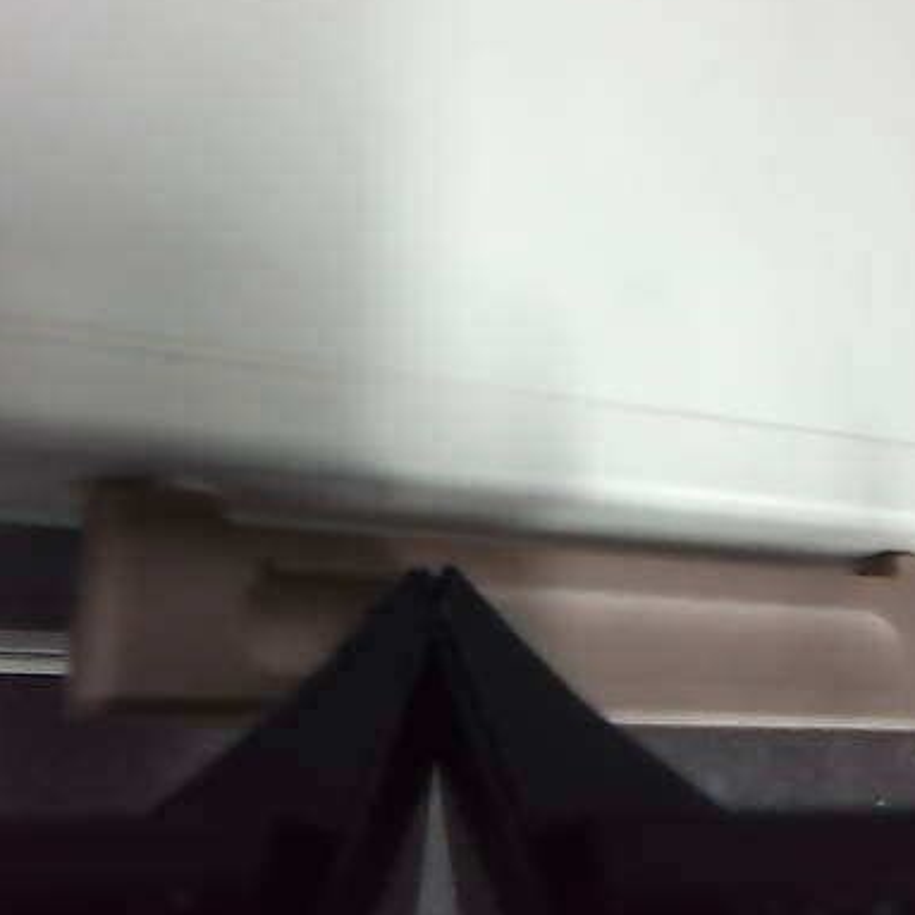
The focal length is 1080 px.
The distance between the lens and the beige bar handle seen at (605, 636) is 14.6cm.
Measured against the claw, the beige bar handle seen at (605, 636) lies right.
